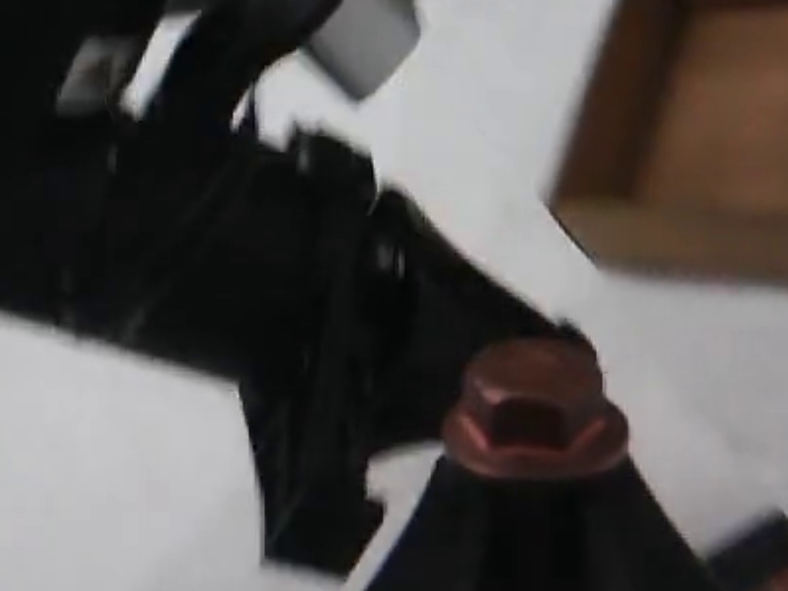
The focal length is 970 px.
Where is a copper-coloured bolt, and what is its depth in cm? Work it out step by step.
Position in the image: (532, 416)
Edge pixels: (453, 410), (617, 410)
Size in pixels = 617 - 453 = 164 px
Actual size ~ 1.7 cm
Depth = focal length * actual size / size in pixels = 970 * 1.7 / 164 = 10.1 cm
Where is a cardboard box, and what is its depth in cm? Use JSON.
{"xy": [761, 129], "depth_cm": 42.7}
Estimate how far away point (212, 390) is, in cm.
50.9
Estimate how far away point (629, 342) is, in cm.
40.3
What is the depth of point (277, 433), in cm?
24.8
